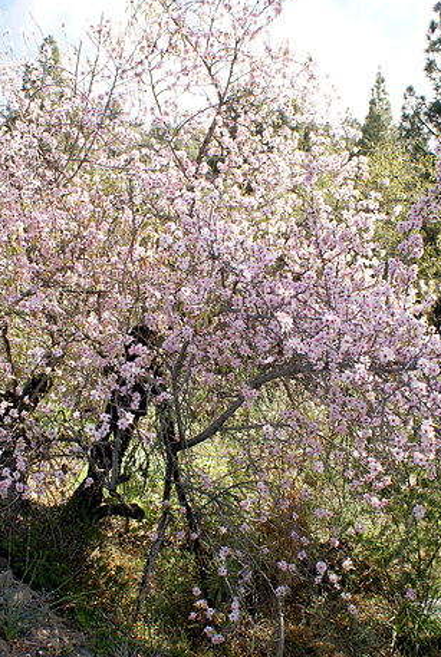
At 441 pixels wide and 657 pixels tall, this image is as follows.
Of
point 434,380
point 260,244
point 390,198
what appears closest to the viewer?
point 434,380

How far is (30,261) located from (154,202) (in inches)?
43.6

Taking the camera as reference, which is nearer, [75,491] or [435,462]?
[435,462]

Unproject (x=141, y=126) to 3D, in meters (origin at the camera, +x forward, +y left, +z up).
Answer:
(5.73, 0.76, 1.94)

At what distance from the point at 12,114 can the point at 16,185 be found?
1474 mm

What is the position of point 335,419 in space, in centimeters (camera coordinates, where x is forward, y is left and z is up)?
(368, -71, -56)

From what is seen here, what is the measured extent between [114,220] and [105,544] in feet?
9.14

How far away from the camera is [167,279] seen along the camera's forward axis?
465 centimetres

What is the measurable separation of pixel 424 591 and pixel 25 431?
3.48 meters

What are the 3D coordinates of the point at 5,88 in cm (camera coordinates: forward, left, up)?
(571, 206, 230)

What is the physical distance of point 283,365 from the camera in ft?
13.6

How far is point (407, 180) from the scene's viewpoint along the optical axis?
1229 centimetres

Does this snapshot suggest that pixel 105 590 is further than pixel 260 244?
Yes

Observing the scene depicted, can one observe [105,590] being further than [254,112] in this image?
No

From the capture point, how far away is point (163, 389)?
184 inches

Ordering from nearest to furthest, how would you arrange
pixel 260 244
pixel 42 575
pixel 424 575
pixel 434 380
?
pixel 434 380
pixel 260 244
pixel 42 575
pixel 424 575

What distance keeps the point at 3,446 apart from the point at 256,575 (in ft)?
7.61

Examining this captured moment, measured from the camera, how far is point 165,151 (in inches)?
196

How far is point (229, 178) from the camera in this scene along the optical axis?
17.3 feet

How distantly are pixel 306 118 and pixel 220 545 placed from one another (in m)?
3.73

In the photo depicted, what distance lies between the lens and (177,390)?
4347 millimetres

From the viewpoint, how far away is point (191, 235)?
3773 mm

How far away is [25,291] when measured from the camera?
468 cm
